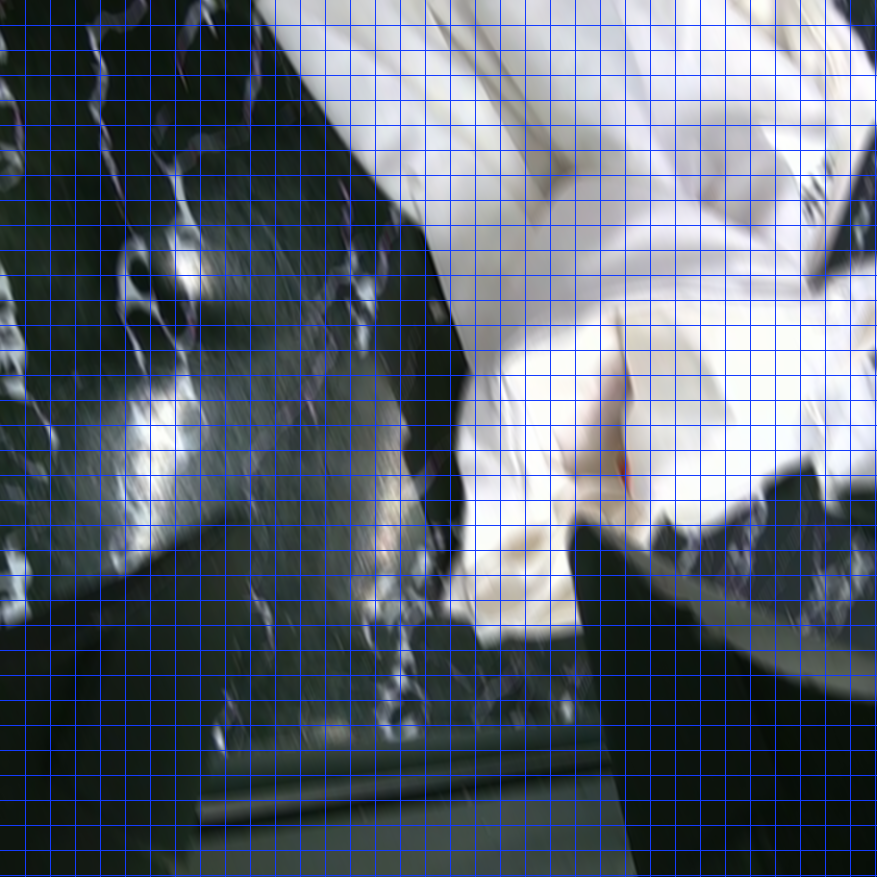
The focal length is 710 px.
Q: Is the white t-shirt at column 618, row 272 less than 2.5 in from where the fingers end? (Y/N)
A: N
